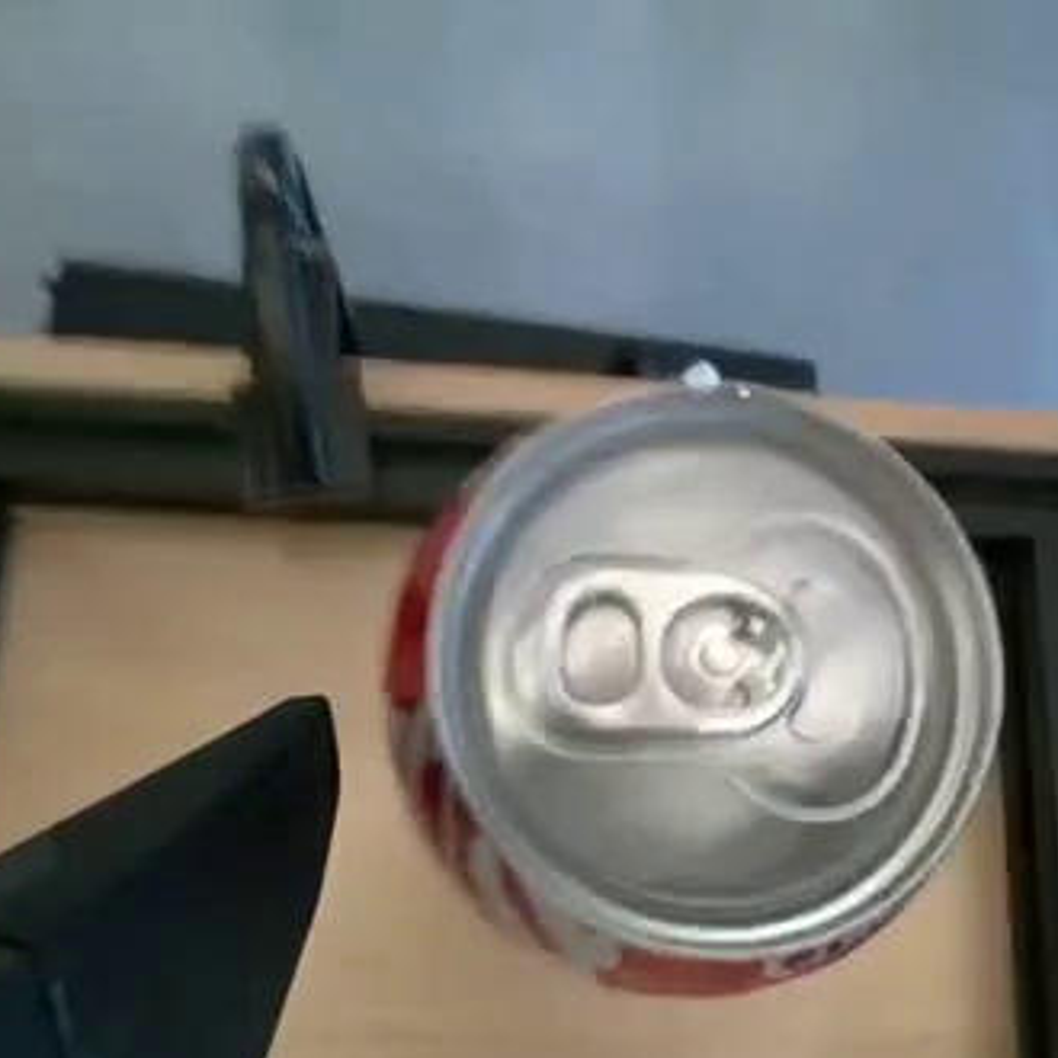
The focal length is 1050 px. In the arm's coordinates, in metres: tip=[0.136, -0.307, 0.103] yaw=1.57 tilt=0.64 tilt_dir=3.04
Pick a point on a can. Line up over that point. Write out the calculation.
Can: at (694, 687)
Spot straight below the gripper: (695, 754)
Gap right in the image ≈ 0.000 m
Gap up in the image ≈ 0.007 m
Image right, in the arm's axes = (cos(yaw), sin(yaw)) = (cos(1.57), sin(1.57)) = (0.001, 1.000)
Image up, in the arm's axes = (-sin(yaw), cos(yaw)) = (-1.000, 0.001)
Move = gap right × image right + gap up × image up = 0.000 × (0.001, 1.000) + 0.007 × (-1.000, 0.001) = (-0.007, 0.000) m
New position = tip + move = (0.136, -0.307) + (-0.007, 0.000) = (0.129, -0.307) m
Length of the move = √((-0.007)² + 0.000²) = 0.007 m
Lined up already (within 0.02 m)? 0.007 < 0.02, so yes
